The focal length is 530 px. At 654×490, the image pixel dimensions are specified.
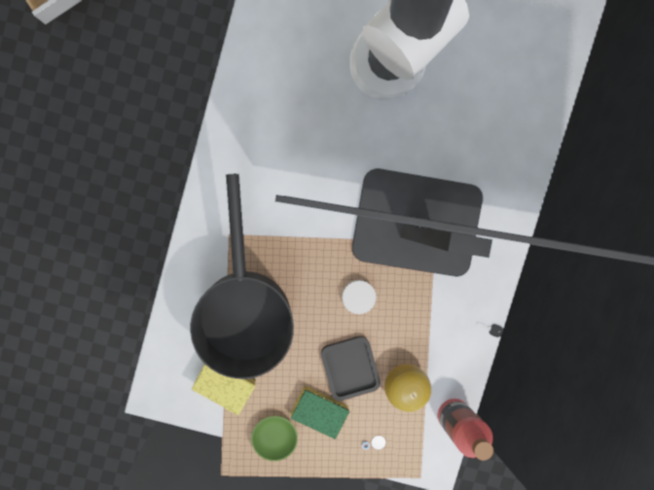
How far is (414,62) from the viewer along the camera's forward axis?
28.10 inches

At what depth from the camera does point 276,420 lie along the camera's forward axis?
96.7cm

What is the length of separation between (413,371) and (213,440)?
89.3 centimetres

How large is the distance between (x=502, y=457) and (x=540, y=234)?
1.886ft

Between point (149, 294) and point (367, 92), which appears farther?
point (149, 294)

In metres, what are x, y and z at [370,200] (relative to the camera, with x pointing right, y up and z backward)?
(0.076, 0.079, -0.948)

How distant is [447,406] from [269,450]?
0.336m

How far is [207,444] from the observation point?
154.5 centimetres

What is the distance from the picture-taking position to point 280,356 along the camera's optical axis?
88.6 cm

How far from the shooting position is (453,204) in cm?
96.2

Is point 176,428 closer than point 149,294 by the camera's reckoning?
Yes

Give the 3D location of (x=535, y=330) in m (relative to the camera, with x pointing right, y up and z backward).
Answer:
(0.511, -0.209, -1.327)

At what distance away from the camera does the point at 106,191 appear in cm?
173.0

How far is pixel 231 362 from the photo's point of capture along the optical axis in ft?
3.054

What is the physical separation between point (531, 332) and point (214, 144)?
0.909m

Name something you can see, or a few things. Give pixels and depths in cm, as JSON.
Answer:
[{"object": "bottle", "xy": [465, 429], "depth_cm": 89.5}, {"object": "sponge", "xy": [319, 412], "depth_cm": 95.2}, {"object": "pot", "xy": [241, 312], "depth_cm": 94.9}, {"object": "bowl", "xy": [274, 438], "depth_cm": 97.3}]

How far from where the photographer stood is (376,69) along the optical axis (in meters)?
0.883

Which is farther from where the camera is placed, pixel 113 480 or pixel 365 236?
pixel 113 480
